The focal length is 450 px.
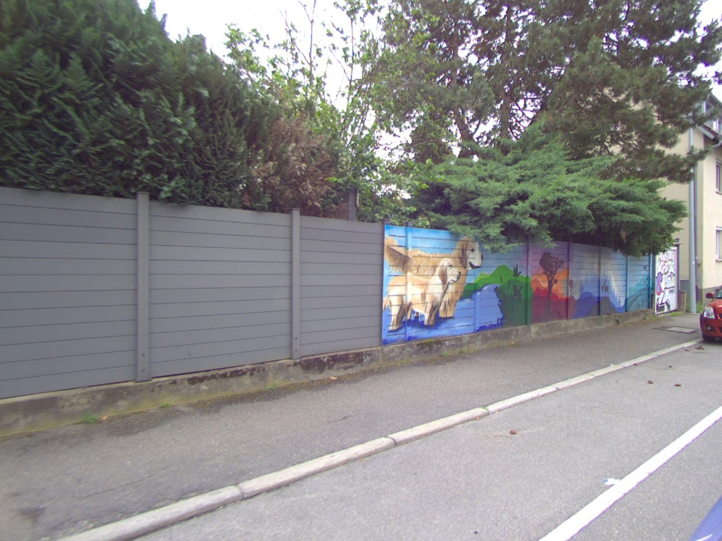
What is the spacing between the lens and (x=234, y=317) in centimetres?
536

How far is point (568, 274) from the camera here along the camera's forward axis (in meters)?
10.4

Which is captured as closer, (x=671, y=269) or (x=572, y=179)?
(x=572, y=179)

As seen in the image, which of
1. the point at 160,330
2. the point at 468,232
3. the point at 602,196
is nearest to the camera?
the point at 160,330

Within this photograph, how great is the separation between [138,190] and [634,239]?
35.0ft

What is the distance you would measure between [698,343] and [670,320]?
3590mm

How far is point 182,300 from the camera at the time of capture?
16.4 feet

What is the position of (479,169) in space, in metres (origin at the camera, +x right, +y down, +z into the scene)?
(2.32, -1.90, 8.63)

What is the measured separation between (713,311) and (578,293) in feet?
9.32

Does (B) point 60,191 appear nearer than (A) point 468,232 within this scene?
Yes

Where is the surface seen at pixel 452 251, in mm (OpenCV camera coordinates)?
(1615, -333, 7829)

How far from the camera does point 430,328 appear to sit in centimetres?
754

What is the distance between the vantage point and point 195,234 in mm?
5068

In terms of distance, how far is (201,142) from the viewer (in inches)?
197

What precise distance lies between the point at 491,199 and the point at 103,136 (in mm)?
5809

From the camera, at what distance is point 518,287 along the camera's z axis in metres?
9.20

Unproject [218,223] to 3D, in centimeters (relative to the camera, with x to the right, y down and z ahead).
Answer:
(-163, -53, 524)

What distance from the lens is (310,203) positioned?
6.17m

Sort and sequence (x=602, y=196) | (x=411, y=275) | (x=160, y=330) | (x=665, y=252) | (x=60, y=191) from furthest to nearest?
(x=665, y=252) > (x=602, y=196) > (x=411, y=275) > (x=160, y=330) > (x=60, y=191)

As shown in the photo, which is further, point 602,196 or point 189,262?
point 602,196

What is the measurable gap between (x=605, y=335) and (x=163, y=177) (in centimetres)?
944

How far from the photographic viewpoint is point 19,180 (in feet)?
13.8

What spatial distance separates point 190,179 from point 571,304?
29.4 ft
